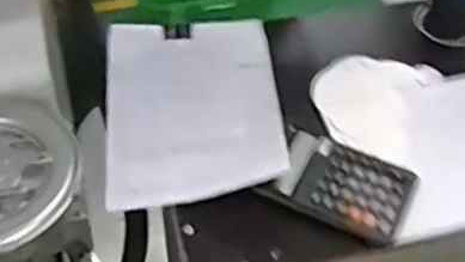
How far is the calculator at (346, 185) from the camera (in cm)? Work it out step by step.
Edge pixels: (256, 186), (391, 243)
Actual size ≈ 16.5 cm
Size in pixels = √((391 - 256)² + (243 - 186)²) = 147 px
Focal length ≈ 730 px
Distance = focal length × actual size / size in pixels = 730 × 16.5 / 147 = 81.9 cm
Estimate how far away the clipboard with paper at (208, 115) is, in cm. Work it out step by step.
Edge pixels: (198, 23), (196, 202)
Actual size ≈ 22.1 cm
Size in pixels = √((198 - 196)² + (202 - 23)²) = 179 px
Distance = focal length × actual size / size in pixels = 730 × 22.1 / 179 = 90.1 cm
